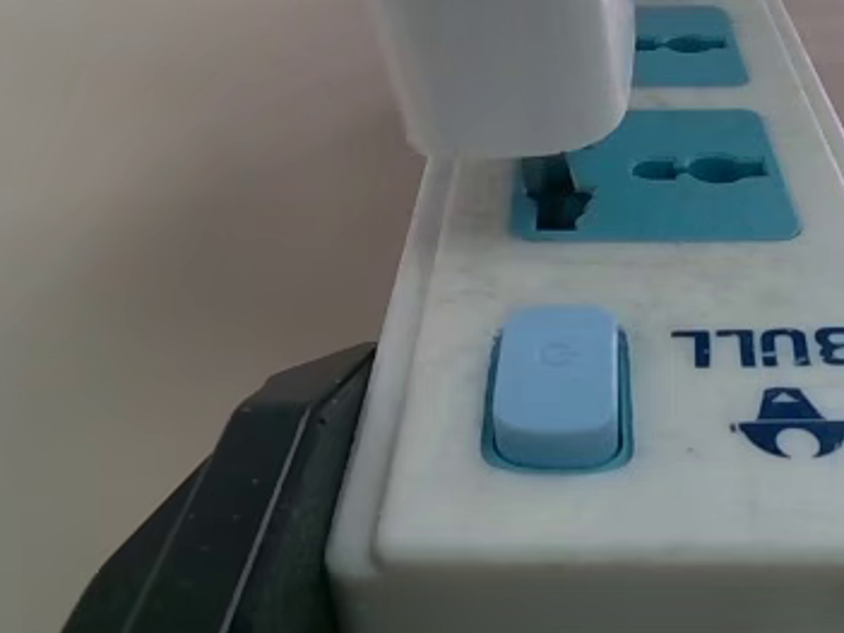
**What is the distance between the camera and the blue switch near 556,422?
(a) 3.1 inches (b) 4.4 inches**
a

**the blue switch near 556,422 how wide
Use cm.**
1.1 centimeters.

